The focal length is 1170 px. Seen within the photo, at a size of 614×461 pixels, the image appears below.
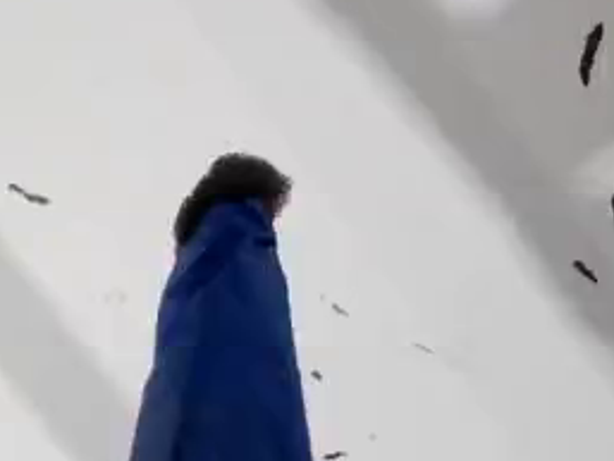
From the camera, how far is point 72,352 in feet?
0.982

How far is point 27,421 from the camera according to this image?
320 mm

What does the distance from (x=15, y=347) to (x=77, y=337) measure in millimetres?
22

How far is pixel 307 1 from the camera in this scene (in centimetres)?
22.4

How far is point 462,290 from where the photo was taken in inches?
9.80

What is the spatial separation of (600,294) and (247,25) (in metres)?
0.087

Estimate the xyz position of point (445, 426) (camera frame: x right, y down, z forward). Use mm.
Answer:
(31, 45, 270)

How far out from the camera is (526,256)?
0.239 m

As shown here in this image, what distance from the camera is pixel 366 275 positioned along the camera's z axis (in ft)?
0.838

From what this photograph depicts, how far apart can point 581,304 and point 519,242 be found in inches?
0.70

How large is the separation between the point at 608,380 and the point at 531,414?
0.019m

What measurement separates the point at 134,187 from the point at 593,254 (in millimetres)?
99

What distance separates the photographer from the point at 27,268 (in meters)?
0.288

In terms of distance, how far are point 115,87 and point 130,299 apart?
0.058 meters

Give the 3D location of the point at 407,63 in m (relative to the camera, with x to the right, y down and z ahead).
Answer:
(0.019, -0.031, 0.225)

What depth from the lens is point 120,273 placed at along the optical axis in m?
0.278

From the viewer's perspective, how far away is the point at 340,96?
0.766 feet

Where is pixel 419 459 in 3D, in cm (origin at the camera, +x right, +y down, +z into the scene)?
(2.6, 5.4, 27.8)
